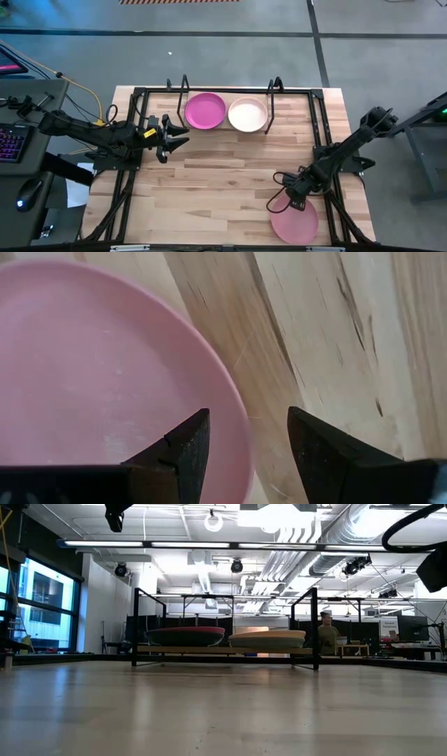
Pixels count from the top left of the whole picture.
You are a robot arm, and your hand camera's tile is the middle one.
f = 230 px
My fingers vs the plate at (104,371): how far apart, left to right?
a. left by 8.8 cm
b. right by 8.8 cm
a
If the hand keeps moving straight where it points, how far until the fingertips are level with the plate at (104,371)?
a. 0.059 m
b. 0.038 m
b
